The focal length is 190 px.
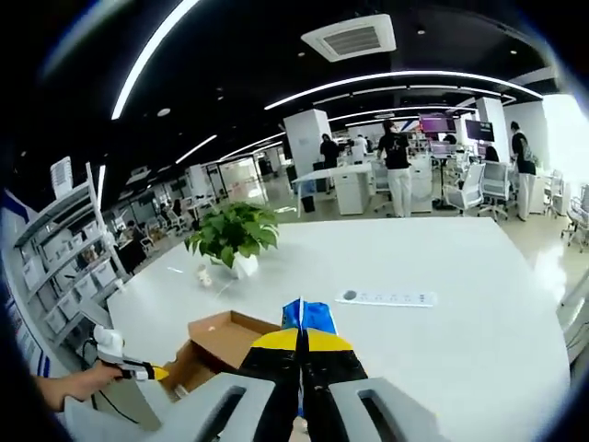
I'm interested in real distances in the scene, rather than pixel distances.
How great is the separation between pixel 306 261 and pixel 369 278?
27.9cm

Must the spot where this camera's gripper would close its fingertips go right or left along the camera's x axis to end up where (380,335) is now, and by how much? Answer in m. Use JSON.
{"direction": "right", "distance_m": 0.171}

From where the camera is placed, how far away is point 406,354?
31.6 centimetres

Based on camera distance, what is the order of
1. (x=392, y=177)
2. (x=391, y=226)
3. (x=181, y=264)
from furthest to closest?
(x=392, y=177) > (x=181, y=264) > (x=391, y=226)

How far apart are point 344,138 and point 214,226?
6498 mm

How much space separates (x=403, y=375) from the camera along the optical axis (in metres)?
0.275

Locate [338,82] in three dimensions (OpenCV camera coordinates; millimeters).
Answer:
(722, -3117, 2945)

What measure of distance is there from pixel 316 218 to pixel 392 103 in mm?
4846

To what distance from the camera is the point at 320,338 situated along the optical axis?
0.090 metres

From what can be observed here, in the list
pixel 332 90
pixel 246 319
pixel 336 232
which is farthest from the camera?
pixel 332 90

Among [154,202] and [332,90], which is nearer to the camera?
[332,90]

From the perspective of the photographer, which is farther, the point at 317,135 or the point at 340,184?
the point at 317,135

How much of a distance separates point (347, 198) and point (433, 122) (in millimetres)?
1999

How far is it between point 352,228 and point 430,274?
50.5cm

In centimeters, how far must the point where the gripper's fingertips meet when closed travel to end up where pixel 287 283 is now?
56.5

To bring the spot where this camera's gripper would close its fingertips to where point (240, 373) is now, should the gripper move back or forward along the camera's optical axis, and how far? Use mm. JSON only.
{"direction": "back", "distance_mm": 71}

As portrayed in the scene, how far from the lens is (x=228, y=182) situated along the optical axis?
5.662 metres

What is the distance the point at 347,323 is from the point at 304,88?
4357 millimetres

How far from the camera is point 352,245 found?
0.816m

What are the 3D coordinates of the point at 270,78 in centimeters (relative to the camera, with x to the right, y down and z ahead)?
(-59.7, -295.6, 269.3)

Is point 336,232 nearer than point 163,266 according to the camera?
Yes

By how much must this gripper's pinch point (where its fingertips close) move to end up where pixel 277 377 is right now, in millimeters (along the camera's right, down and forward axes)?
(-20, -4, -70)

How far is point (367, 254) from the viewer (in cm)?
71.8

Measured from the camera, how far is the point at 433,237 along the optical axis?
0.689m

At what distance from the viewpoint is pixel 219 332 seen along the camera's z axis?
43.5 centimetres

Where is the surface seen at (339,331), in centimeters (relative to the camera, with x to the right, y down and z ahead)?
(9.1, 23.3, 43.5)

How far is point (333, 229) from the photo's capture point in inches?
39.96
